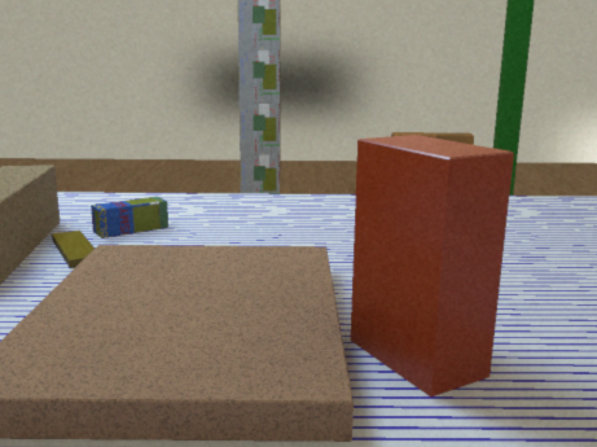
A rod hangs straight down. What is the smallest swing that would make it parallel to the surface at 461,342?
~0°
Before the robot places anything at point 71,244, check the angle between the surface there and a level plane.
~0°
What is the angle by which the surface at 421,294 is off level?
~90°
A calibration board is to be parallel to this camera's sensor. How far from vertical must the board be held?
~16°
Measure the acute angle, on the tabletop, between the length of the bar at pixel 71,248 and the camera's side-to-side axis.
~60°
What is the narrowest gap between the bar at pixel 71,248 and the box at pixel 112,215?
~1.4 centimeters
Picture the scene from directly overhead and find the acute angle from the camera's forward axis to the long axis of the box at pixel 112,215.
~54°
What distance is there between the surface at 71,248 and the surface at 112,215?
~6.1 centimeters
